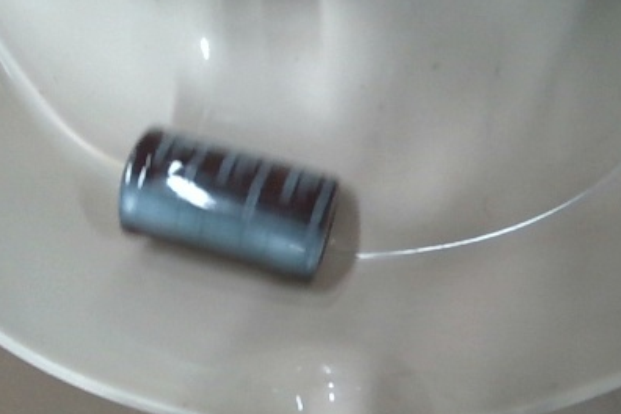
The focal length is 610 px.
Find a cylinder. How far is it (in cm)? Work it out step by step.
Position in the image: (195, 193)
Edge pixels: (122, 174), (328, 231)
Size in pixels = √((328 − 122)² + (231 − 174)²) = 214 px
Real size ≈ 5.3 cm
Distance from the camera = focal length × real size / size in pixels = 610 × 5.3 / 214 = 15.1 cm
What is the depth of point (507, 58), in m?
0.148
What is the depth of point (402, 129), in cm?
15.7
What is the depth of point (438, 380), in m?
0.132
